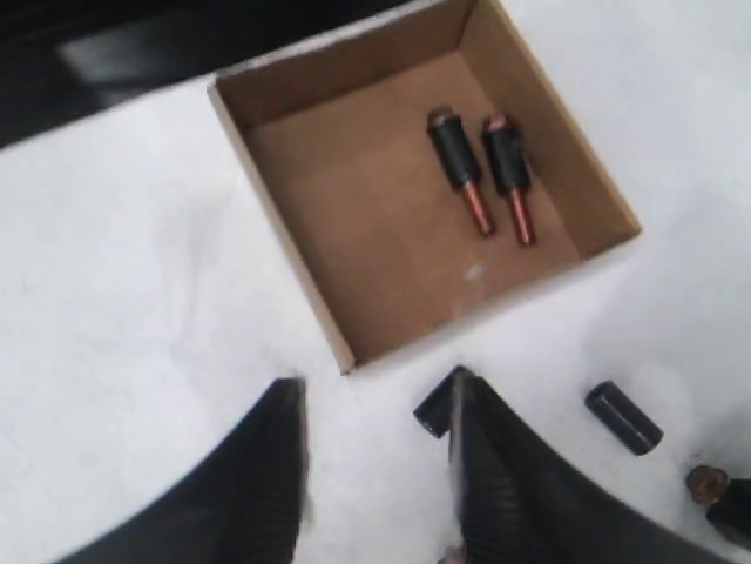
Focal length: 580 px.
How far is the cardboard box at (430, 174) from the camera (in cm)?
29.6
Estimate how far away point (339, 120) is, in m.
0.318
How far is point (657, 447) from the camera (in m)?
0.288
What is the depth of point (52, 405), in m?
0.272
